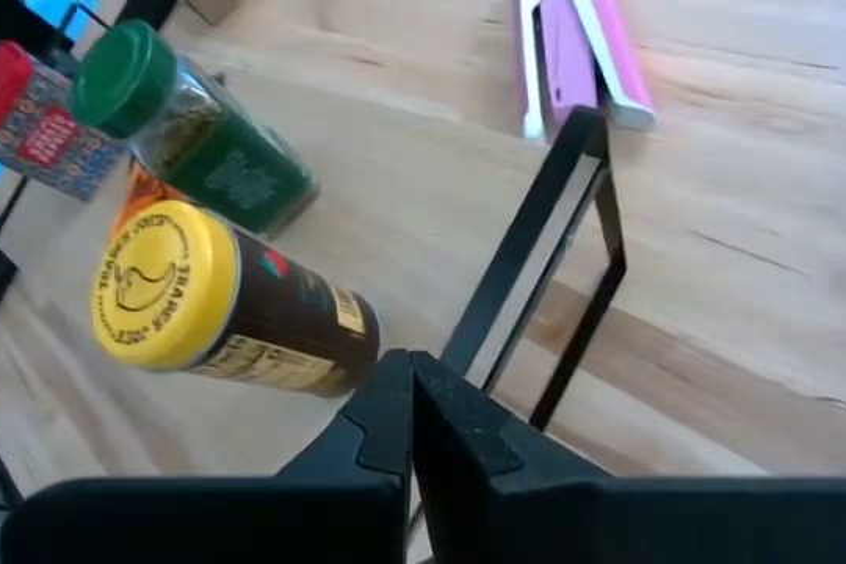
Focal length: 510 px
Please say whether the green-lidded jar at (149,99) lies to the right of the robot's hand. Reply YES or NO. NO
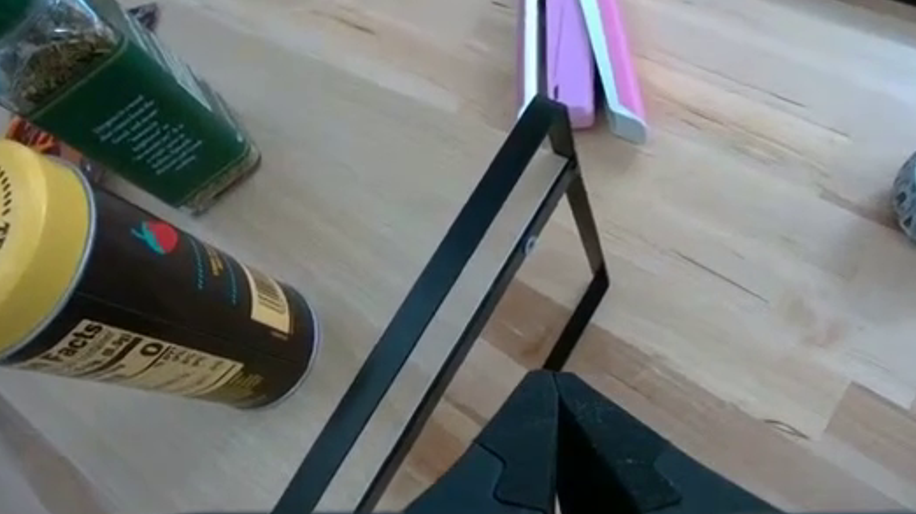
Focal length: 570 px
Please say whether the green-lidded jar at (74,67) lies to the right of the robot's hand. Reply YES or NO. NO
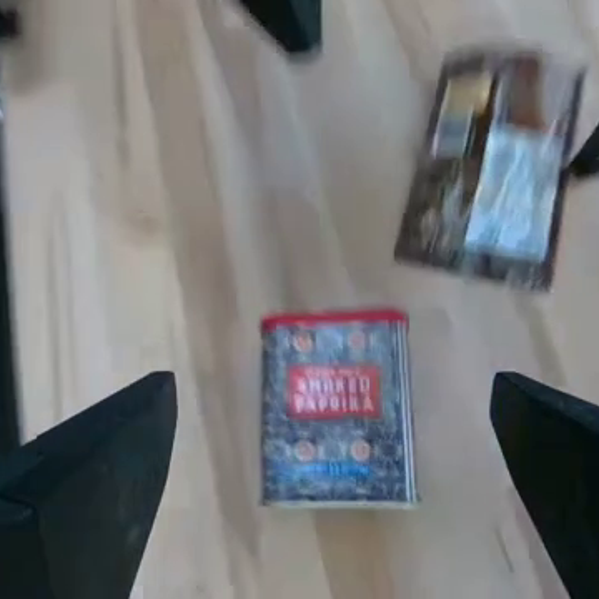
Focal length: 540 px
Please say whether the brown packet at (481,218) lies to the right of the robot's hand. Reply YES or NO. YES
